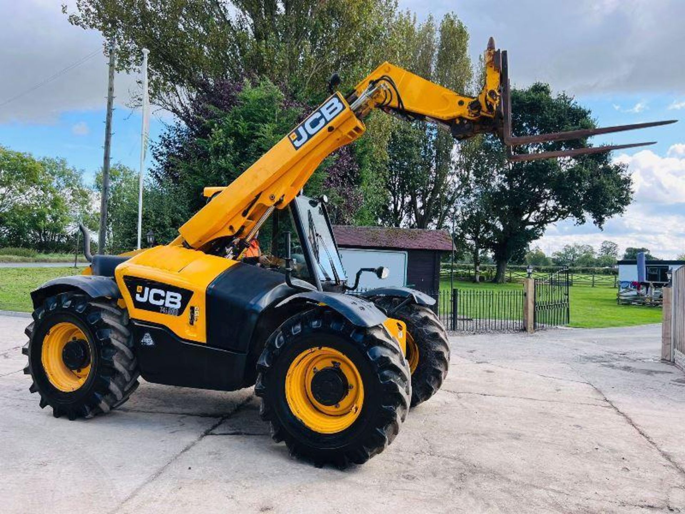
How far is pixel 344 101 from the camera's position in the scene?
534 cm

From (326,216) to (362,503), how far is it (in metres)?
3.27

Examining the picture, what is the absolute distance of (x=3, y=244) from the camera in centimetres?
5897

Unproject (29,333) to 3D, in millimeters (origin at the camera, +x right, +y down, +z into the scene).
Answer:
(-3170, 779, 5629)

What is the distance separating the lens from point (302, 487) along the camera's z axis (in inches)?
153

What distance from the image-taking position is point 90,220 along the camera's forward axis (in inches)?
2601

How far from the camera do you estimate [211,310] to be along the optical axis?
490 centimetres

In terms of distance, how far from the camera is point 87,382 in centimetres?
516

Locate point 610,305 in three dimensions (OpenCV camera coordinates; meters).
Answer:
(12.76, 2.28, 26.42)

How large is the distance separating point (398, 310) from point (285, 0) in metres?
18.6

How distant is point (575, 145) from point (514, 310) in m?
17.9

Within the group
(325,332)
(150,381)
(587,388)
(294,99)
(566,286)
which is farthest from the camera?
(294,99)

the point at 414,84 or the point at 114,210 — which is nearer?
the point at 414,84

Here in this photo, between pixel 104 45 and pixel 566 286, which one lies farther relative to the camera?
pixel 104 45

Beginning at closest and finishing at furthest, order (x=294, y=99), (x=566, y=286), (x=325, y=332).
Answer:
(x=325, y=332) < (x=566, y=286) < (x=294, y=99)

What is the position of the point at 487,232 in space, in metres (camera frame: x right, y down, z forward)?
(11.53, -1.98, 44.31)

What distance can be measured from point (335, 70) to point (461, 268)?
32.0 m

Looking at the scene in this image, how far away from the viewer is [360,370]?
430 centimetres

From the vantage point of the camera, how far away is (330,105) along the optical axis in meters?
5.35

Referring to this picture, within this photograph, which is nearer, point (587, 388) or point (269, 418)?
point (269, 418)

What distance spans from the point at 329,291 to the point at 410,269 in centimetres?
969

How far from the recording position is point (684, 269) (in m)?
9.96

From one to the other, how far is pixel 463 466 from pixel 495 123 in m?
3.10
